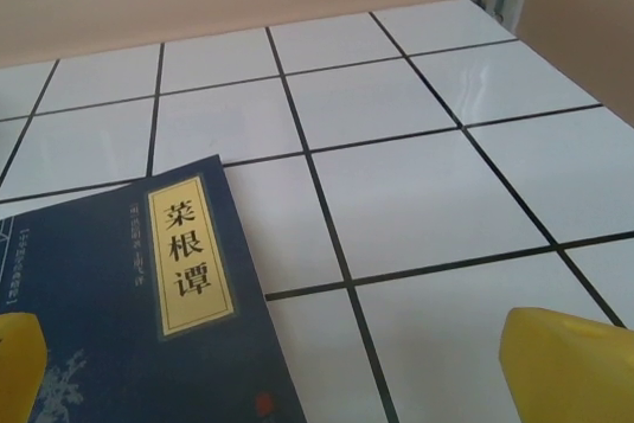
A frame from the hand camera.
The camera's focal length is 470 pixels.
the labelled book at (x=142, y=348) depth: 191 mm
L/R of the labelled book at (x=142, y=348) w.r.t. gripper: left
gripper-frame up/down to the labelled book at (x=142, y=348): 81 mm down
